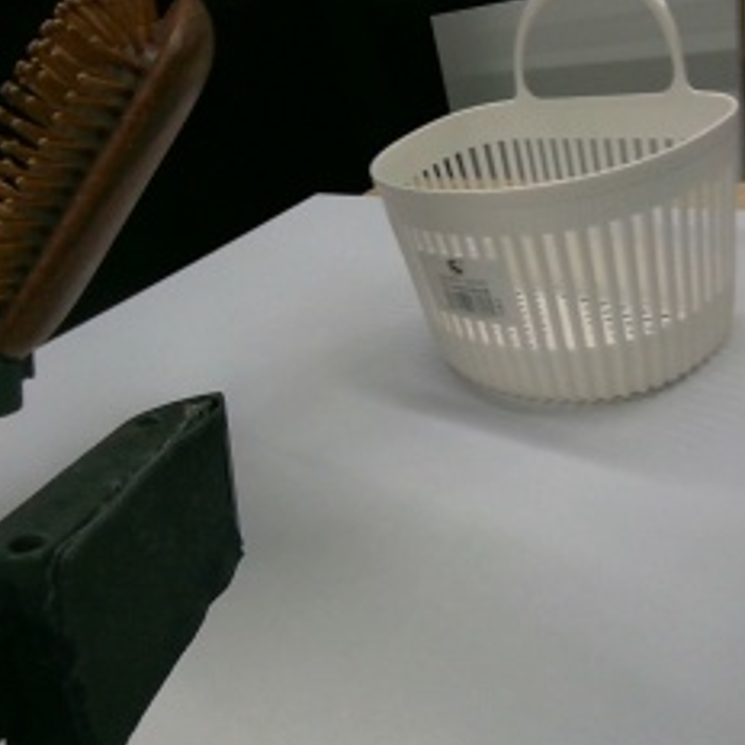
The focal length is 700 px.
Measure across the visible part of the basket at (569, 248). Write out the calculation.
Real size ≈ 13.9 cm
Edge pixels: (383, 199), (733, 199)
Apparent size = 733 - 383 = 350 px
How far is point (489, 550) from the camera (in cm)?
24.1
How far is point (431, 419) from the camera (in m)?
0.315
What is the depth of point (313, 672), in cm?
21.6
